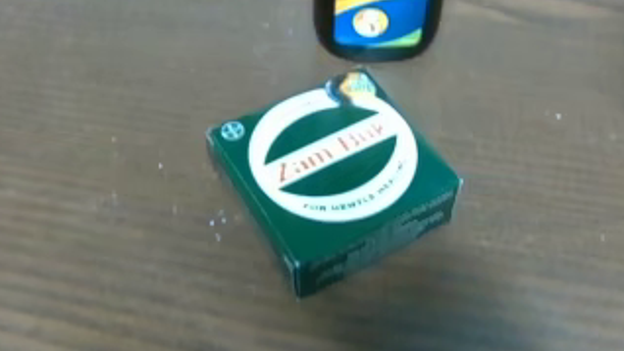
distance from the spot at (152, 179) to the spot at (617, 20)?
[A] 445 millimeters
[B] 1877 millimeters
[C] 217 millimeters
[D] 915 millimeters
[C] 217 millimeters
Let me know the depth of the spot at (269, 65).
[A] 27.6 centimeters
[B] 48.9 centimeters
[A] 27.6 centimeters
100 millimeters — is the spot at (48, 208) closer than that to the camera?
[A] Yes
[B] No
[B] No
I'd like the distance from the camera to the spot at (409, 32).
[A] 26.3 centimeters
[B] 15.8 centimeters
[A] 26.3 centimeters
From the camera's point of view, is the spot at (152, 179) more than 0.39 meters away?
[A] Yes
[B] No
[B] No
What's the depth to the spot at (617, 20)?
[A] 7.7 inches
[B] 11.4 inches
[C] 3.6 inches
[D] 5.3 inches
[B] 11.4 inches
